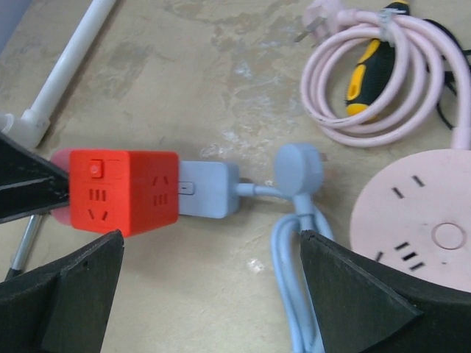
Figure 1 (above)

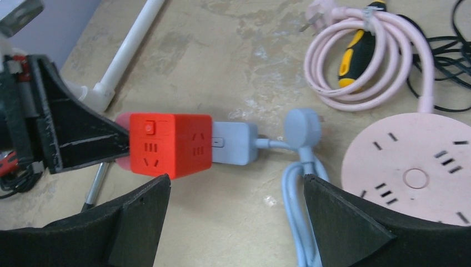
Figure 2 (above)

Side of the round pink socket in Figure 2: left.
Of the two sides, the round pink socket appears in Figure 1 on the left.
